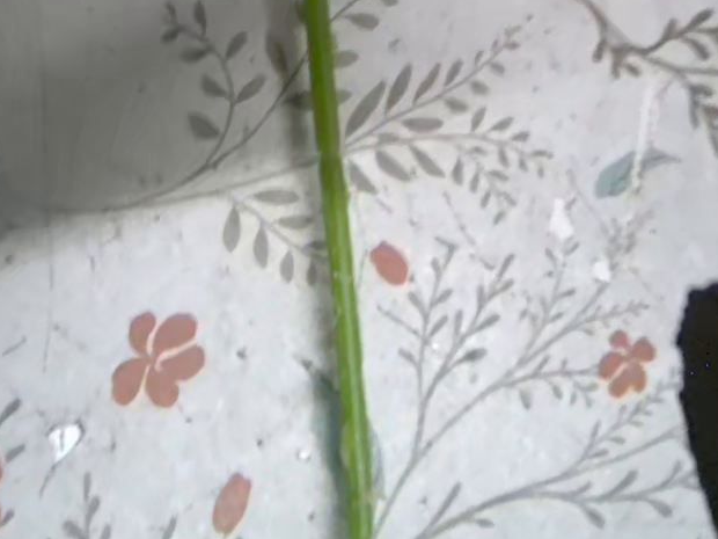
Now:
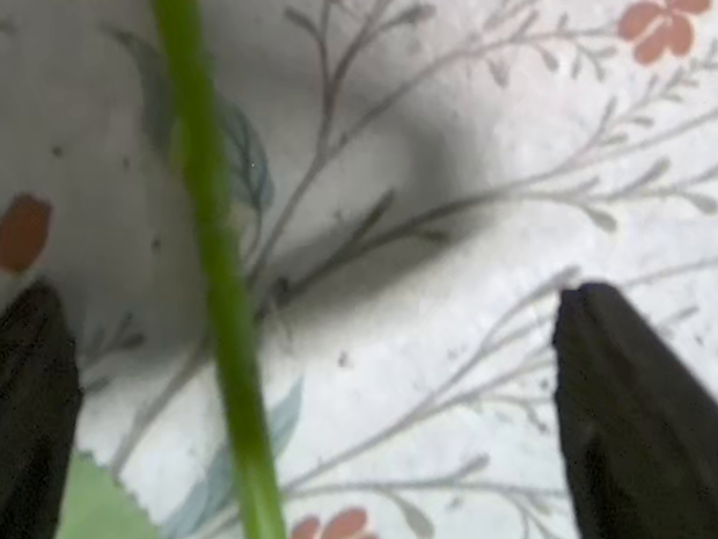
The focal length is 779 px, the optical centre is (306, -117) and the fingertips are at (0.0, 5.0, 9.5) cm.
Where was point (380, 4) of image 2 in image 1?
[454, 347]
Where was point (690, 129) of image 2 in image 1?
[649, 447]
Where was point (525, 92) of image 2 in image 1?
[541, 413]
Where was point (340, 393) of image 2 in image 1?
out of view
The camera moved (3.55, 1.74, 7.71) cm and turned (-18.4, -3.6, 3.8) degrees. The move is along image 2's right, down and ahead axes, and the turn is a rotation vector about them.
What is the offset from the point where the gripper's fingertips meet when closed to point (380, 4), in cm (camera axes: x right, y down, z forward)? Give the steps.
In image 1: (454, 347)
Lens distortion: small
With the camera's turn undone = (454, 347) rotated by (18.4, 3.6, -3.8) degrees = (504, 47)
Disparity in x = 504 − 380 = 124 px
Pixels from centre = 504 − 306 = 198 px
Depth = (focal length × move right − pixels from centre × move ahead) ÷ disparity = (779 × 3.55 − 198 × 7.71) ÷ 124 = (2765.45 − 1526.58) ÷ 124 = 1238.87 ÷ 124 = 10.0 cm
Right of the camera ≈ 0.9 cm
Down from the camera ≈ 1.4 cm
From the fingertips = (right, down, depth) − fingertips = (0.9, 1.4, 10.0) − (0.0, 5.0, 9.5) = (0.9, -3.6, 0.5) cm
Would closing now pinch that exact spot? no
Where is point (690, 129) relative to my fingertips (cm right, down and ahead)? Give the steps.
In image 1: (649, 447)
Lens distortion: small, but non-square pixels can throw off triangulation
Estimated depth ≈ 11.4 cm
Right of the camera ≈ 5.6 cm
Down from the camera ≈ 3.4 cm
From the fingertips = (right, down, depth) − fingertips = (5.6, 3.4, 11.4) − (0.0, 5.0, 9.5) = (5.6, -1.6, 1.9) cm
Would closing now pinch that exact spot? no
